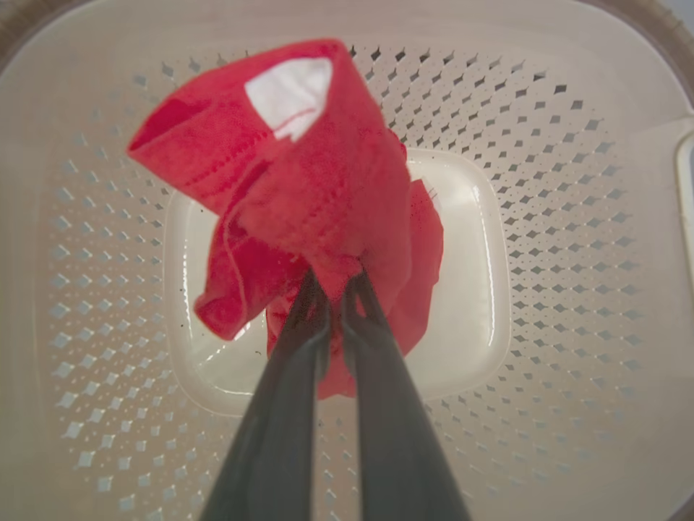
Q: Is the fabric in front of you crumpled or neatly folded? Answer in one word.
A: Crumpled
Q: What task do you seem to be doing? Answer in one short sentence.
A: I seem to be moving a piece of red fabric into or out of a laundry basket.
Q: How far off is the cream basket at pixel (570, 217) from whoever took this picture? Measure in inches.
A: Roughly 8.9 inches
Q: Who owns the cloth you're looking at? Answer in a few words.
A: I can't tell from a photo.
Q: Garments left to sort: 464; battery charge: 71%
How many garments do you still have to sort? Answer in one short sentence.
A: I still have 464 garments to sort.
